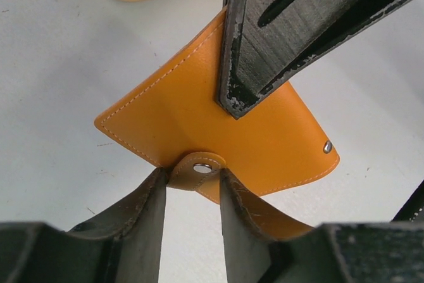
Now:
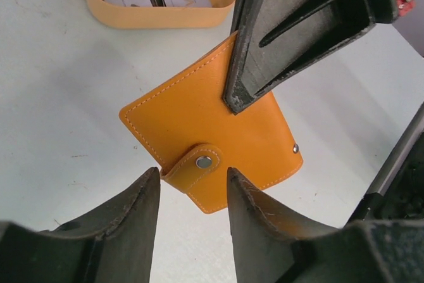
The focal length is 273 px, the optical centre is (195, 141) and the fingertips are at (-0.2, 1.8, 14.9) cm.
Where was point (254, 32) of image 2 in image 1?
[249, 6]
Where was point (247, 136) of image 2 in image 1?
[255, 140]
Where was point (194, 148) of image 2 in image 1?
[187, 156]
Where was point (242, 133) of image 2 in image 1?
[249, 138]
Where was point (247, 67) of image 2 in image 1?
[244, 57]
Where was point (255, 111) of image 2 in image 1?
[266, 109]
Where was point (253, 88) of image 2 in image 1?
[256, 84]
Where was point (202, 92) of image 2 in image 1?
[187, 94]
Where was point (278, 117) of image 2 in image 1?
[301, 111]
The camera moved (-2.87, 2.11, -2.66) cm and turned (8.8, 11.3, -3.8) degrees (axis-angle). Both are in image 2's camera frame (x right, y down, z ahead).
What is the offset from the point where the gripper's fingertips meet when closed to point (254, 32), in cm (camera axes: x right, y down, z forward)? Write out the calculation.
In image 1: (249, 6)
Lens distortion: small
Without the rotation = (249, 6) rotated by (-8.8, -11.3, 3.8) degrees = (200, 59)
Disparity in x = 200 - 254 = -54 px
Pixels from centre = 200 - 195 = 5 px
Depth = (focal length × move right - pixels from centre × move ahead) / disparity = (273 × (-2.87) - 5 × (-2.66)) / (-54) = (-783.51 - (-13.3)) / (-54) = -770.21 / (-54) = 14.3 cm
Right of the camera = (x - centre x) × depth / focal length = (254 - 195) × 14.3 / 273 = 3.1 cm
Down from the camera = (y - centre y) × depth / focal length = (32 - 141) × 14.3 / 273 = -5.7 cm
Offset = (right, down, depth) - fingertips = (3.1, -5.7, 14.3) - (-0.2, 1.8, 14.9) = (3.3, -7.5, -0.6) cm
Would the fingertips close on that exact spot? no
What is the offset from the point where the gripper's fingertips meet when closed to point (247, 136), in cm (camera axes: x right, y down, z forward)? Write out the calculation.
In image 1: (255, 140)
Lens distortion: small
Without the rotation = (255, 140) rotated by (-8.8, -11.3, 3.8) degrees = (199, 184)
Disparity in x = 199 - 247 = -48 px
Pixels from centre = 199 - 195 = 4 px
Depth = (focal length × move right - pixels from centre × move ahead) / disparity = (273 × (-2.87) - 4 × (-2.66)) / (-48) = (-783.51 - (-10.64)) / (-48) = -772.87 / (-48) = 16.1 cm
Right of the camera = (x - centre x) × depth / focal length = (247 - 195) × 16.1 / 273 = 3.1 cm
Down from the camera = (y - centre y) × depth / focal length = (136 - 141) × 16.1 / 273 = -0.3 cm
Offset = (right, down, depth) - fingertips = (3.1, -0.3, 16.1) - (-0.2, 1.8, 14.9) = (3.3, -2.1, 1.2) cm
Would the fingertips close on that exact spot? no
